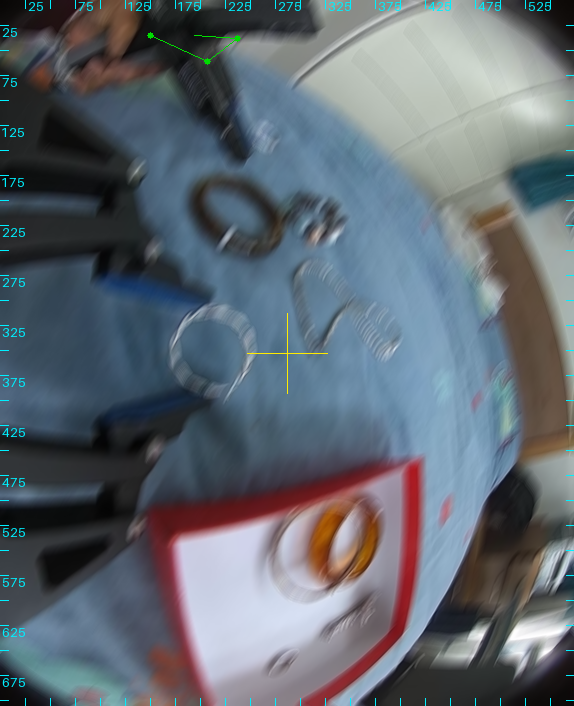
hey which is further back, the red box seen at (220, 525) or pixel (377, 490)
pixel (377, 490)
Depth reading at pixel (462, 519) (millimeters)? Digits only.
371
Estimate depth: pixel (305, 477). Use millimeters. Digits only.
147
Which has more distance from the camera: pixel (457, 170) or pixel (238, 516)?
pixel (457, 170)
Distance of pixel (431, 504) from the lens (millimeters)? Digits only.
266
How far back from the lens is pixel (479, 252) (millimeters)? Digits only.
1010
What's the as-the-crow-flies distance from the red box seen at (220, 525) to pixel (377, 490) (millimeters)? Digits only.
168
